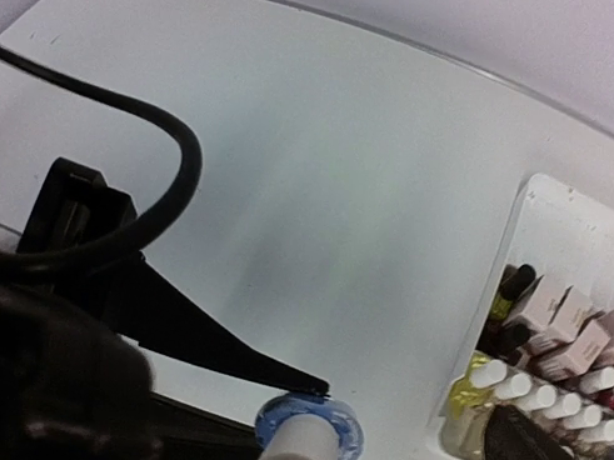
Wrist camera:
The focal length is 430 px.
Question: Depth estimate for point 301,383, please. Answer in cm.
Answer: It's roughly 12.9 cm from the lens.

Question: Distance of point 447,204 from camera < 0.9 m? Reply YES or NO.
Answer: YES

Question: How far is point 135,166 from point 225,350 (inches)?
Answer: ~13.7 in

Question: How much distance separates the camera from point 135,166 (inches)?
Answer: Somewhere near 16.3 in.

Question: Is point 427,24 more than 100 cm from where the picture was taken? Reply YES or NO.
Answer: NO

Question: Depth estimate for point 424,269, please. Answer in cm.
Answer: It's 36.1 cm away.

